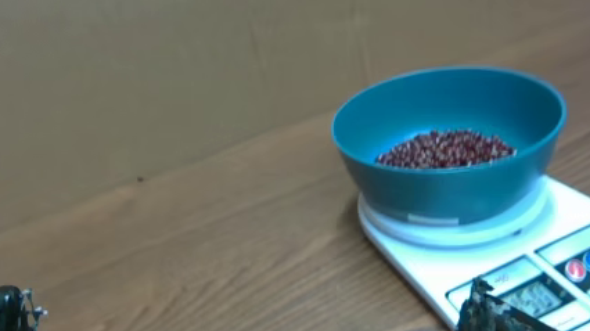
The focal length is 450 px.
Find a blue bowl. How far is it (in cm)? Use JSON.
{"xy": [492, 101], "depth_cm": 39.1}
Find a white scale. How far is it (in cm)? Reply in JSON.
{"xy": [572, 262], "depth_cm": 29.6}
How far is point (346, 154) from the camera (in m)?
0.333
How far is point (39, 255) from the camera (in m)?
0.522
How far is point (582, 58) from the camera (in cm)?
57.4
